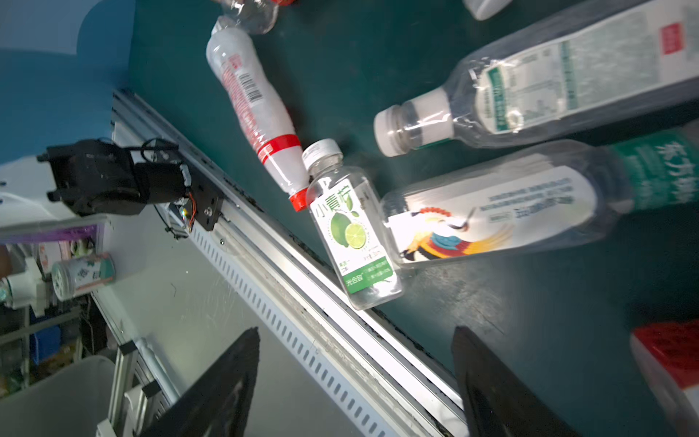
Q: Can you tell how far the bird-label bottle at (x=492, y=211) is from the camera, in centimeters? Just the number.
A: 15.4
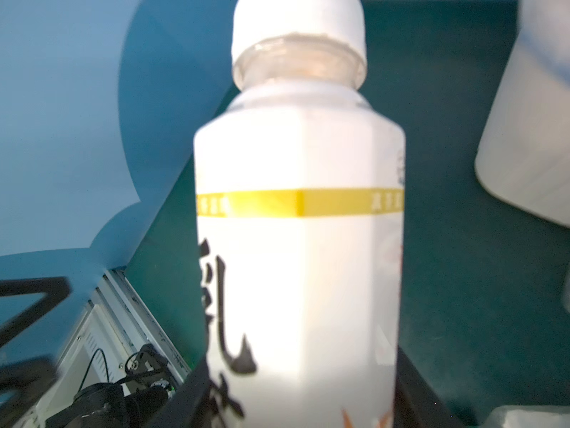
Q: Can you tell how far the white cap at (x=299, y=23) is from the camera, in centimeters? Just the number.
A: 5.9
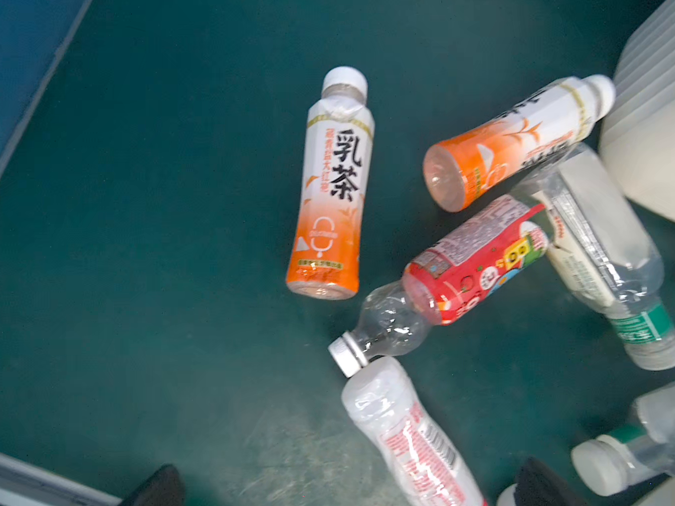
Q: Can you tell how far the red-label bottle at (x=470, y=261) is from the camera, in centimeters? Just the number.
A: 26.3
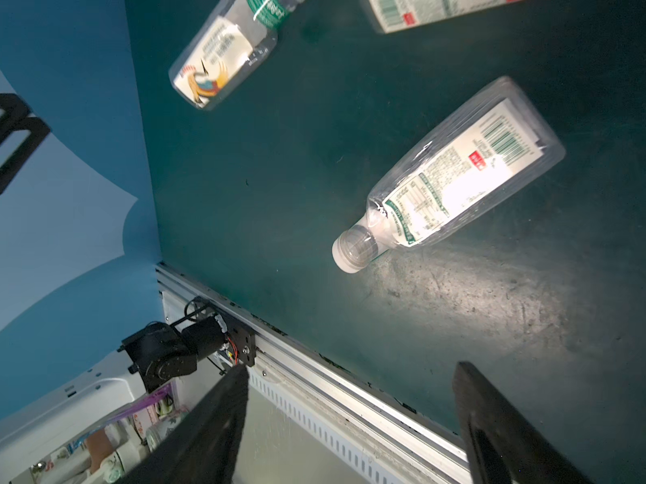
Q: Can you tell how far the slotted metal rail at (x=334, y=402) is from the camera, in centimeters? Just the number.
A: 40.1
